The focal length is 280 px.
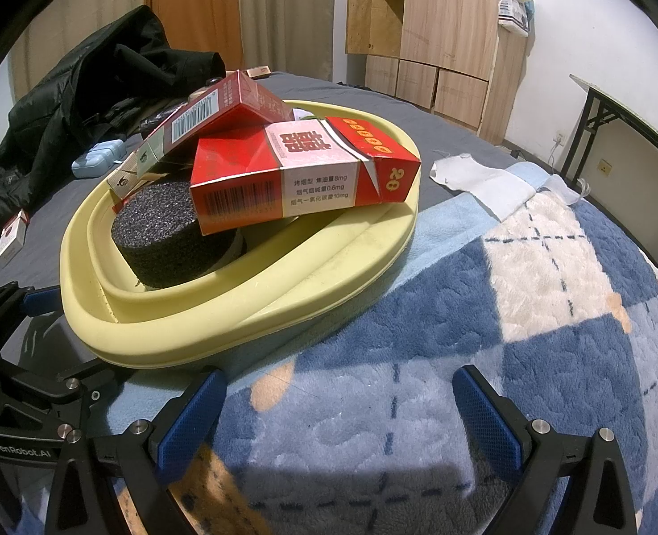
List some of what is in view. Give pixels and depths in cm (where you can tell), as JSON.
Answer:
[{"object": "white cloth", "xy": [483, 181], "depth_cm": 20.3}, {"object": "folding table", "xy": [643, 129]}, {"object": "dark jacket", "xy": [104, 88]}, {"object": "blue checked blanket", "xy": [515, 320], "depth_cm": 11.9}, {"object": "light blue case", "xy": [100, 157]}, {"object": "black foam cylinder", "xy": [171, 239], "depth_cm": 9.9}]

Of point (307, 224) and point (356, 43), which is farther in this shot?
point (356, 43)

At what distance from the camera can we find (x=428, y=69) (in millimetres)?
1493

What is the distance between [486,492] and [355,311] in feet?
0.324

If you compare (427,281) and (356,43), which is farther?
(356,43)

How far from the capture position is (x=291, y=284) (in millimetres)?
96

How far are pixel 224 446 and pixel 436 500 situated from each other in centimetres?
8.4

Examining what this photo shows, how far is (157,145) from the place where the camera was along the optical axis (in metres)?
0.124

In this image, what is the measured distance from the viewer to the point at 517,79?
129.6 centimetres

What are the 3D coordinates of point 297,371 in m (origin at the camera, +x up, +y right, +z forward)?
(-0.042, -0.013, 0.110)

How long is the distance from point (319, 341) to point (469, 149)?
275 millimetres

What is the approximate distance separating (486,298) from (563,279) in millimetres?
63

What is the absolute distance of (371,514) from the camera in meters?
0.072

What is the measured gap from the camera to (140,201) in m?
0.118

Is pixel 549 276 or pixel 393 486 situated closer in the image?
pixel 393 486

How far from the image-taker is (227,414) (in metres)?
0.098

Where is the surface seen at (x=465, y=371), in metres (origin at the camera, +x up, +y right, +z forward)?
(-0.040, 0.053, 0.096)

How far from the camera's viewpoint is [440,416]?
9.6 cm
